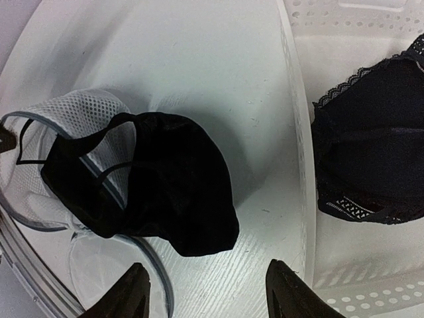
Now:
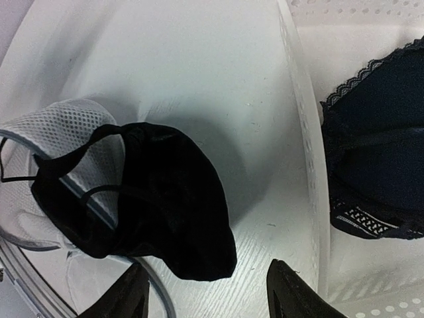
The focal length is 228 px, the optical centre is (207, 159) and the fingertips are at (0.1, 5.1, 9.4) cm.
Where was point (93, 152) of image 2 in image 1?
[109, 137]
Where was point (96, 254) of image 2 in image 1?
[104, 232]
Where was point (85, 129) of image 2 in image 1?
[103, 116]
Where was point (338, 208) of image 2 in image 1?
[324, 194]
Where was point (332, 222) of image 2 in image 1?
[319, 206]
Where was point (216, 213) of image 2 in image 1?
[218, 194]
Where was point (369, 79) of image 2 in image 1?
[358, 84]
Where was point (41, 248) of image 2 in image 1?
[48, 228]
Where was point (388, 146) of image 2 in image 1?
[372, 141]
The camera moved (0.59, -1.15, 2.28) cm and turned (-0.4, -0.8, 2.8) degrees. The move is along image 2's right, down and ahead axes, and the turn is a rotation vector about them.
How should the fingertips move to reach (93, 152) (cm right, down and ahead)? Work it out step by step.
Match in image 1: (109, 137)
Lens distortion: too large to triangulate
Estimated depth ~ 16.7 cm
Right of the camera ~ -9.1 cm
Down from the camera ~ -0.6 cm
Offset = (right, down, depth) - fingertips = (-9.1, -0.6, 16.7) - (0.1, 5.1, 9.4) = (-9.2, -5.7, 7.3) cm
Is that point where the fingertips would close? no
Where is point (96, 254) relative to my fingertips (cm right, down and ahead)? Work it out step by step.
Match in image 1: (104, 232)
Lens distortion: too large to triangulate
Estimated depth ~ 17.6 cm
Right of the camera ~ -10.0 cm
Down from the camera ~ 8.5 cm
Offset = (right, down, depth) - fingertips = (-10.0, 8.5, 17.6) - (0.1, 5.1, 9.4) = (-10.1, 3.4, 8.2) cm
Is that point where the fingertips would close? no
